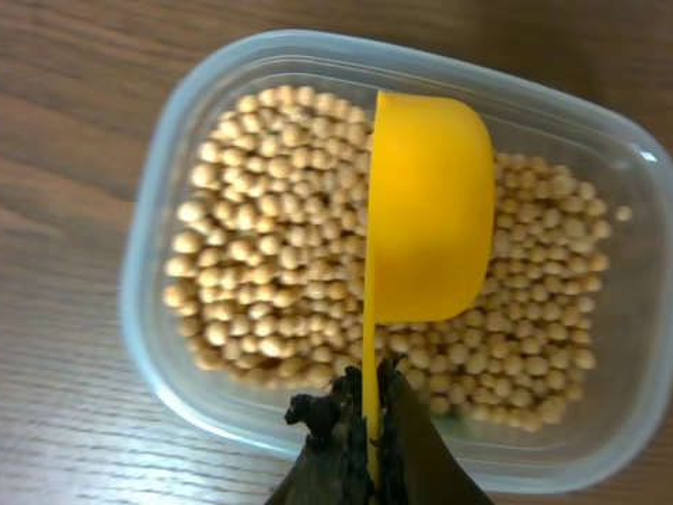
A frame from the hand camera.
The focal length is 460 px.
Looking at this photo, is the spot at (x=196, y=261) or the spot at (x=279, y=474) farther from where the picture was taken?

The spot at (x=279, y=474).

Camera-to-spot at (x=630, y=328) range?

Approx. 13.9 centimeters.

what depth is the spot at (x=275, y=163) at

Approx. 13.7 centimeters.

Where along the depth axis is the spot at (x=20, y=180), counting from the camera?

Approx. 19.1 centimeters.

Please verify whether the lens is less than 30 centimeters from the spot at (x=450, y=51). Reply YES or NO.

YES.

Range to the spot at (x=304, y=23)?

Approx. 19.8 centimeters.

